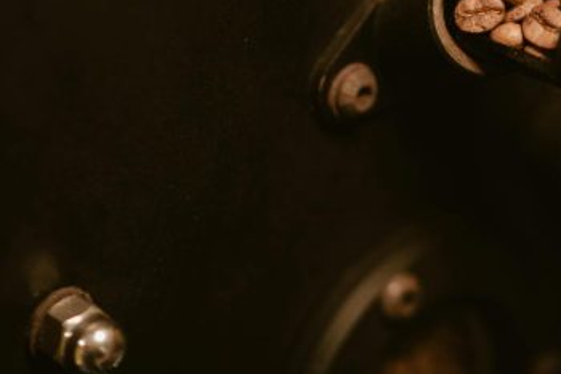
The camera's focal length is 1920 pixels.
Operator: Range to the nut at (77, 333), in cm?
Robot: 36.3cm.
Operator: Which has more distance from the camera: the spot at pixel (468, 244) or the spot at pixel (165, 7)?
Robot: The spot at pixel (468, 244).
Operator: Is the camera more than 20cm away from the spot at pixel (300, 153)? Yes or no?
Robot: Yes.
Operator: How far back from the lens is the spot at pixel (56, 331), in cm?
Robot: 36.4cm.
